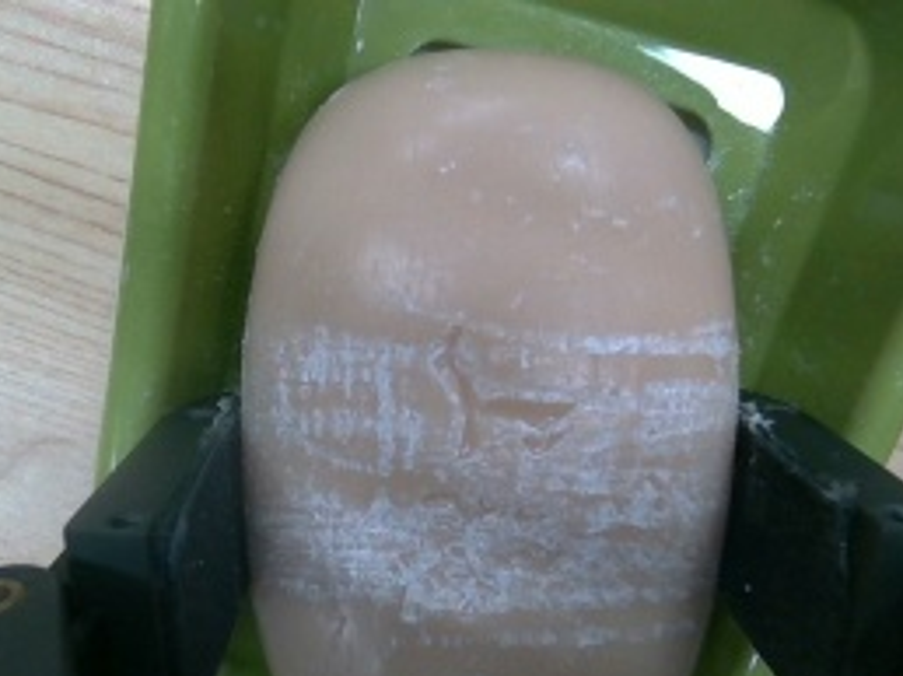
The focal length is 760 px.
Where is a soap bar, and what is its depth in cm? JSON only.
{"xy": [491, 345], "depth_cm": 7.1}
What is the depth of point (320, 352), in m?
0.07
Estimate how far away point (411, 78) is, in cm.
7.4
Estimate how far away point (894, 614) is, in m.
0.07
